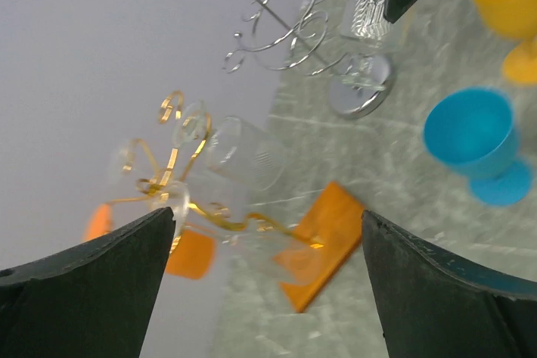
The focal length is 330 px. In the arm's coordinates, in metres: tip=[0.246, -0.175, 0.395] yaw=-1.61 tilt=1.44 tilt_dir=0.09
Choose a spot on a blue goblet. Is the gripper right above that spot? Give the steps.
Blue goblet: pixel (470, 134)
Spot straight below the gripper: (489, 305)
Offset right in the image ~ 0.050 m, after correcting for the viewing angle (in raw pixels, the point is left of the landing spot)
Offset up in the image ~ 0.175 m
Image right, in the arm's axes = (cos(yaw), sin(yaw)) = (cos(-1.61), sin(-1.61)) = (-0.039, -0.999)
Image up, in the arm's axes = (-sin(yaw), cos(yaw)) = (0.999, -0.039)
Move = offset right * image right + offset up * image up = 0.050 * (-0.039, -0.999) + 0.175 * (0.999, -0.039) = (0.173, -0.057) m
Goal = tip + move = (0.246, -0.175) + (0.173, -0.057) = (0.419, -0.232) m
Distance to move = sqrt(0.173**2 + (-0.057)**2) = 0.182 m
Lined up (within 0.02 m)? 0.182 >= 0.02, so no
